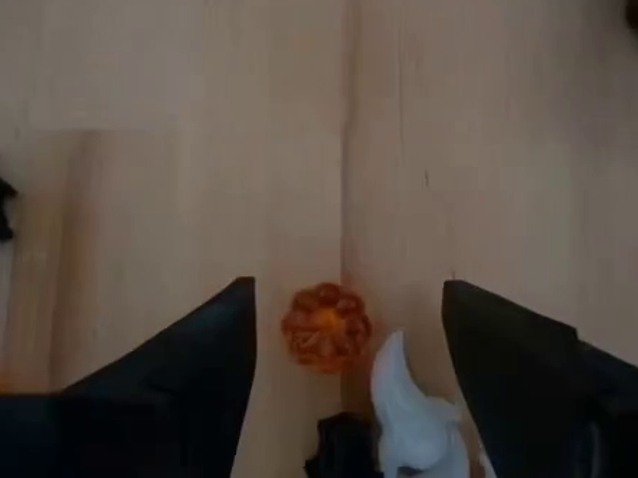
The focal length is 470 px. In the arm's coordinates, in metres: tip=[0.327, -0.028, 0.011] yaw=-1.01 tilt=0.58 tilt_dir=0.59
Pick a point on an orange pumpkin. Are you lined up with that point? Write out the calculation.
Orange pumpkin: pixel (327, 326)
Going straight down, the gripper lands at: (359, 308)
Error right in the picture ≈ -0.009 m
Error up in the picture ≈ -0.005 m
Picture right, in the arm's axes = (cos(yaw), sin(yaw)) = (cos(-1.01), sin(-1.01)) = (0.532, -0.847)
Picture up, in the arm's axes = (-sin(yaw), cos(yaw)) = (0.847, 0.532)
Move = error right × picture right + error up × picture up = -0.009 × (0.532, -0.847) + (-0.005) × (0.847, 0.532) = (-0.009, 0.005) m
Target = tip + move = (0.327, -0.028) + (-0.009, 0.005) = (0.318, -0.023) m
Distance to move = √((-0.009)² + 0.005²) = 0.010 m
Lined up (within 0.02 m)? 0.010 < 0.02, so yes
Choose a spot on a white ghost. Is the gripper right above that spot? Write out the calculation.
White ghost: pixel (411, 413)
Going straight down, the gripper lands at: (359, 308)
Error right in the picture ≈ 0.013 m
Error up in the picture ≈ -0.027 m
Picture right, in the arm's axes = (cos(yaw), sin(yaw)) = (cos(-1.01), sin(-1.01)) = (0.532, -0.847)
Picture up, in the arm's axes = (-sin(yaw), cos(yaw)) = (0.847, 0.532)
Move = error right × picture right + error up × picture up = 0.013 × (0.532, -0.847) + (-0.027) × (0.847, 0.532) = (-0.016, -0.025) m
Target = tip + move = (0.327, -0.028) + (-0.016, -0.025) = (0.311, -0.053) m
Distance to move = √((-0.016)² + (-0.025)²) = 0.030 m
Lined up (within 0.02 m)? 0.030 ≥ 0.02, so no
